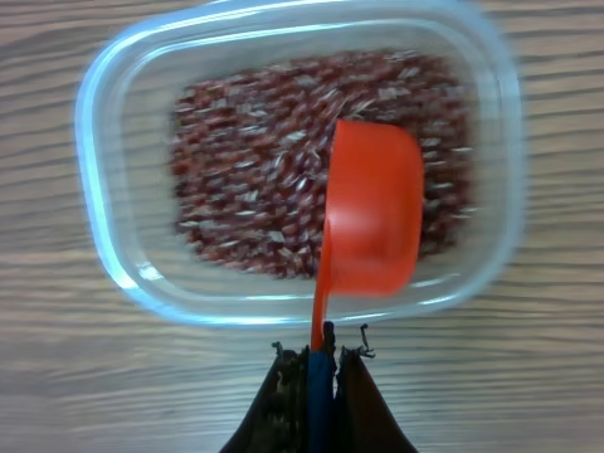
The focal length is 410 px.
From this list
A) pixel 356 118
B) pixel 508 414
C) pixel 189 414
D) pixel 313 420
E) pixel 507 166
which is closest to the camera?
pixel 313 420

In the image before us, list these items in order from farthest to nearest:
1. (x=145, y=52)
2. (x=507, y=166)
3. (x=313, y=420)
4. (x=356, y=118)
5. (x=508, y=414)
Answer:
(x=508, y=414), (x=507, y=166), (x=356, y=118), (x=145, y=52), (x=313, y=420)

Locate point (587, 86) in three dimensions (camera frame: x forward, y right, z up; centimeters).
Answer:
(19.5, 14.5, 7.1)

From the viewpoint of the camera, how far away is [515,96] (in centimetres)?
19.9

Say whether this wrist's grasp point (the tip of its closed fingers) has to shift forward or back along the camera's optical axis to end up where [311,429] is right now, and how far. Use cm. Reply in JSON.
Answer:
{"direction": "back", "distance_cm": 3.2}

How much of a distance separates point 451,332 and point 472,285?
30 millimetres

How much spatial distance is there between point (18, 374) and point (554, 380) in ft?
1.05

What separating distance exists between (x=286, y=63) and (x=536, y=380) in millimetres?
217

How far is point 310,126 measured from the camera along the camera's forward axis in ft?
0.58

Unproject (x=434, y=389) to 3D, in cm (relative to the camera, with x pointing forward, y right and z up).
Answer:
(23.1, 7.7, -9.4)

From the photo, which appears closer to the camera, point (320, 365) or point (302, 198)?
point (320, 365)

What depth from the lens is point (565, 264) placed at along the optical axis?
210mm

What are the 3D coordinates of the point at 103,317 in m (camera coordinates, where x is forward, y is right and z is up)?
(0.248, -0.116, -0.053)

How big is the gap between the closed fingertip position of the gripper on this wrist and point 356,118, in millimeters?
113

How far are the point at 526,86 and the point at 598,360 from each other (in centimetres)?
15.7

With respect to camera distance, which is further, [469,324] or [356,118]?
[469,324]

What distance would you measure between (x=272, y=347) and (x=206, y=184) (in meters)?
0.10

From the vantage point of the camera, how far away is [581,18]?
0.19 meters

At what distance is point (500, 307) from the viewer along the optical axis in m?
0.22

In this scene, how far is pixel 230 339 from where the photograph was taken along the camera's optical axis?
0.789 feet

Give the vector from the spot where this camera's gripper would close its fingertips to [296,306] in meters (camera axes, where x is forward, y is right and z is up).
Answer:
(0.136, -0.010, -0.010)

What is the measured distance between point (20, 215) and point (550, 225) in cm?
29.4

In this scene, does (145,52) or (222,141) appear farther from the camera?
(222,141)

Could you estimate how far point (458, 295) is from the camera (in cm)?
22.0

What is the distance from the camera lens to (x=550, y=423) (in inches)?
8.89

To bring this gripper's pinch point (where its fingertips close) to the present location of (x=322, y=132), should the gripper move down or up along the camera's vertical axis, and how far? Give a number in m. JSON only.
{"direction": "up", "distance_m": 0.075}

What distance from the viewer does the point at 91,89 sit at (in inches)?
5.86
